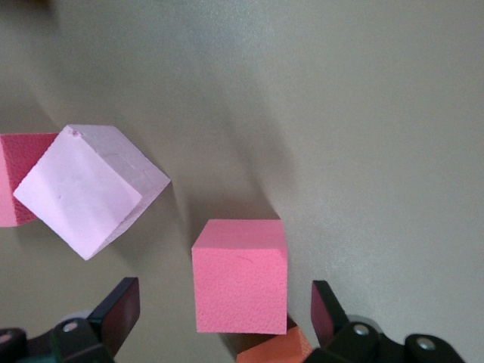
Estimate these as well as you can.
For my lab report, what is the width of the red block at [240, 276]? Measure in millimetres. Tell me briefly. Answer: Width-wise, the red block at [240, 276] comes in at 58 millimetres.
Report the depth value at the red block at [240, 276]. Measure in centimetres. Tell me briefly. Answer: The red block at [240, 276] has a depth from the camera of 18.1 centimetres.
